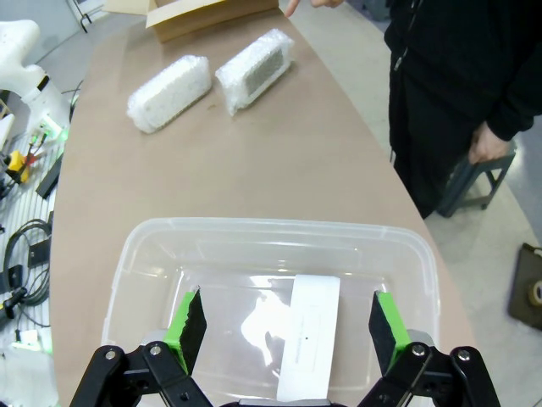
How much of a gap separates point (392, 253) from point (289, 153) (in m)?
0.233

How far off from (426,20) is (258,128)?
0.373 m

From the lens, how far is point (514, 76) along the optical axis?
38.3 cm

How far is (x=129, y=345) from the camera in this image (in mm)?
310

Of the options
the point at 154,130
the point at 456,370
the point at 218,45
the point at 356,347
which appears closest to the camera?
the point at 456,370

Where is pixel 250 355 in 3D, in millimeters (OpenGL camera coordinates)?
(-26, -175, -344)

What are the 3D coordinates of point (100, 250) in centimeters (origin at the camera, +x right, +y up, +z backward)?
(-27.4, -6.4, -43.9)

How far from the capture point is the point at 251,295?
38.0cm

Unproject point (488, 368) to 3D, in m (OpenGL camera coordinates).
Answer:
(0.930, -0.677, -0.957)

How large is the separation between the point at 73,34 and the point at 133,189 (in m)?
4.491

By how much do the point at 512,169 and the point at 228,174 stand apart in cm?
168.0

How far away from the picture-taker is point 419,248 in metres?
0.274

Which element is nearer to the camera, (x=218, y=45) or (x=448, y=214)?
(x=218, y=45)

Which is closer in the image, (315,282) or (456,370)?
(456,370)

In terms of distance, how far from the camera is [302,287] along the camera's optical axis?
0.993 feet

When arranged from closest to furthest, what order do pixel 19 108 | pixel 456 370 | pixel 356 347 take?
pixel 456 370
pixel 356 347
pixel 19 108

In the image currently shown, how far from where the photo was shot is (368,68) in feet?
6.099

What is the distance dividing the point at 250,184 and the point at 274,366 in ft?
0.844

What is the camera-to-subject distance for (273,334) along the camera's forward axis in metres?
0.353

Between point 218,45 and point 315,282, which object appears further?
point 218,45

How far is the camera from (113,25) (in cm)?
305.1

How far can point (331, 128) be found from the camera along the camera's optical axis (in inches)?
19.14

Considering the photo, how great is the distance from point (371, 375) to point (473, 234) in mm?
1247
